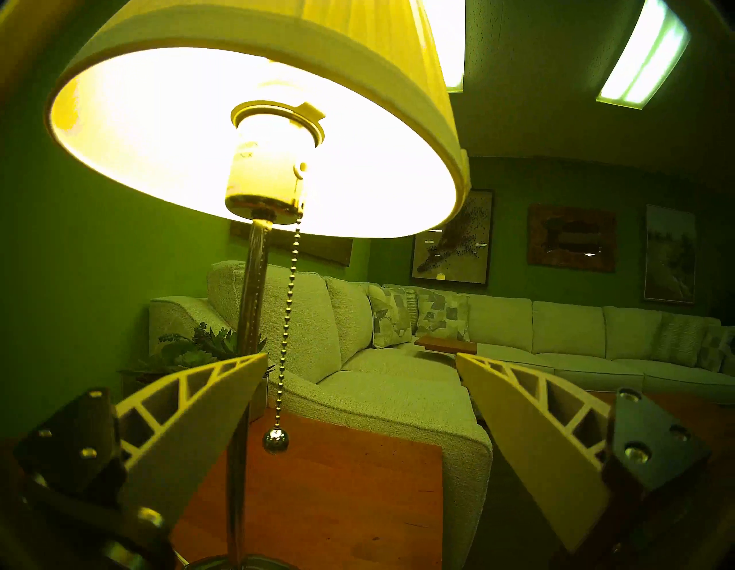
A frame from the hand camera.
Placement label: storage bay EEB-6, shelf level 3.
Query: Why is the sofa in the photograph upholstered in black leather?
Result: The sofa is not black leather; it is covered in a light-coloured, textured material.
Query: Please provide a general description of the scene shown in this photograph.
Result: The photograph shows an indoor seating area with green-looking walls, a light-coloured sectional sofa and several framed pictures. A lit table lamp stands on a wooden surface in the foreground, between the two jaws of a gripper. Bright light panels are visible on the ceiling.
Query: As seen in the photo, which lies farther from the camera: the surface at 562,315 or the shiny bead seen at 275,437?
Result: the surface at 562,315
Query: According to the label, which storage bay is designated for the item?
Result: Storage bay EEB-6.
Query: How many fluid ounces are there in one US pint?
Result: 16 US fluid ounces.
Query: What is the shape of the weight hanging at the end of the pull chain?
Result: It is round, like a small ball.
Query: For the surface at 249,295 and the surface at 471,351, whose distance to the camera is larger?
Result: the surface at 471,351
Query: At what distance from the camera does the surface at 274,360 appear?
Result: approximately 81.9 cm
